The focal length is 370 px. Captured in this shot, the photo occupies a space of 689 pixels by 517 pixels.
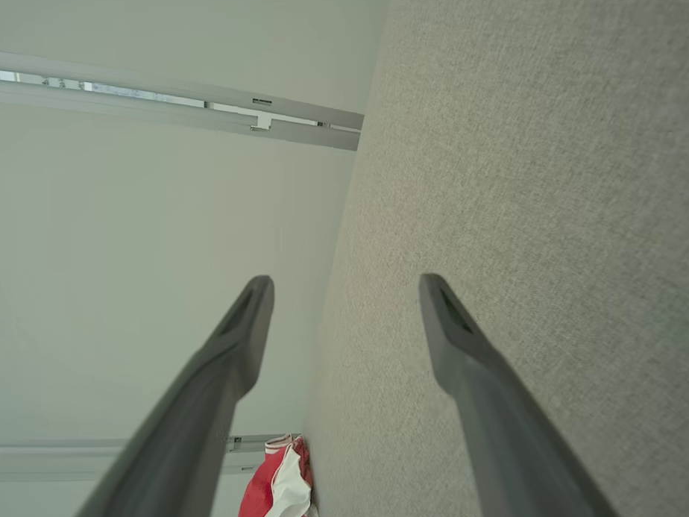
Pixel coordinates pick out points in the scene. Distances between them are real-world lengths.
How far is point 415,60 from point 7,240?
0.861 m

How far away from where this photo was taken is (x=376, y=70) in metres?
0.406

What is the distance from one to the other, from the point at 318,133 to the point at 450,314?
710 mm

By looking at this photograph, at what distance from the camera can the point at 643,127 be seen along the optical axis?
0.125 meters

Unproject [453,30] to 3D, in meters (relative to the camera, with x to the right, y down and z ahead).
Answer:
(0.070, -0.146, 0.234)

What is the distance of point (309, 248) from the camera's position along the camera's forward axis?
0.876m

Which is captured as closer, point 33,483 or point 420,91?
point 420,91

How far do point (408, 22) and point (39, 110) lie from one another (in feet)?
2.192

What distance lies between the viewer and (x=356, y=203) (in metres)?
0.414

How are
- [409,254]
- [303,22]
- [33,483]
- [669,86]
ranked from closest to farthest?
[669,86]
[409,254]
[303,22]
[33,483]

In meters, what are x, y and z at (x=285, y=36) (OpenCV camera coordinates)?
(-0.105, -0.399, 0.652)

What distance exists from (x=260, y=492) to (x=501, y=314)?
0.568 m

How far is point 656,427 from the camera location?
12.3 cm

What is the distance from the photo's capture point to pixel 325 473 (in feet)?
1.522

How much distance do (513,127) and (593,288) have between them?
85 millimetres

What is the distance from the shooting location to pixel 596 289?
0.140 meters

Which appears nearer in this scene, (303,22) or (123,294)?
(303,22)

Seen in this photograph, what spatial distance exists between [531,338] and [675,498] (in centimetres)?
7.0

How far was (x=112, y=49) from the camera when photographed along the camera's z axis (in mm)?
603

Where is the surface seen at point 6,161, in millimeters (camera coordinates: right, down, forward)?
(-625, -179, 639)

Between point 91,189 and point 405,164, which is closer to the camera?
point 405,164

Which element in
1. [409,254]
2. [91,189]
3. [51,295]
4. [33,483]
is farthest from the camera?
[33,483]

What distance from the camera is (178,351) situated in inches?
36.77
